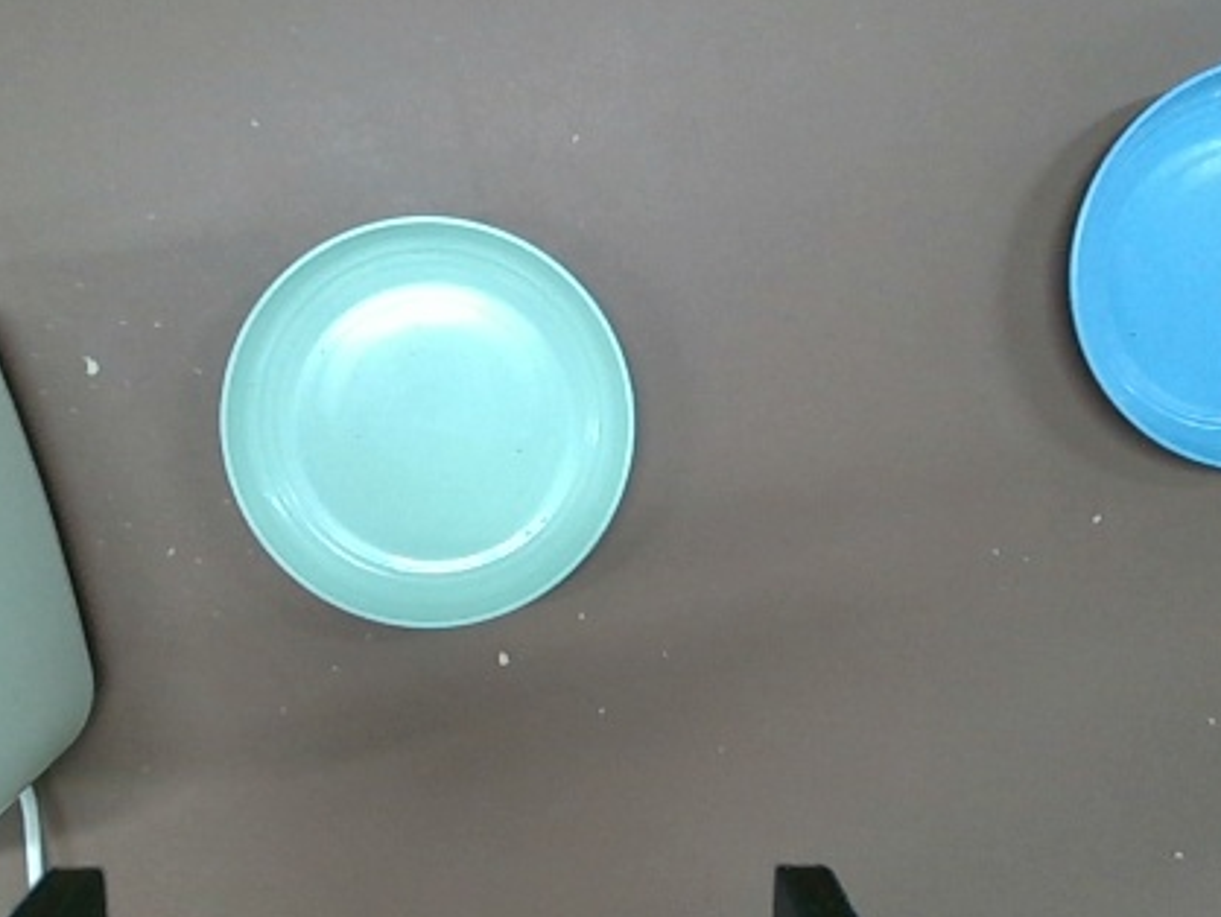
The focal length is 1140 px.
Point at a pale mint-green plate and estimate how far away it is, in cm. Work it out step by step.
Position in the image: (430, 398)
Edge pixels: (223, 421), (632, 421)
Span in pixels = 632 - 223 = 409 px
Actual span ≈ 19.8 cm
Distance = focal length × actual span / span in pixels = 1140 × 19.8 / 409 = 55.2 cm
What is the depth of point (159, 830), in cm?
59.6
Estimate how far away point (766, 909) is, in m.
0.60
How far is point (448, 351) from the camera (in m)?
0.56
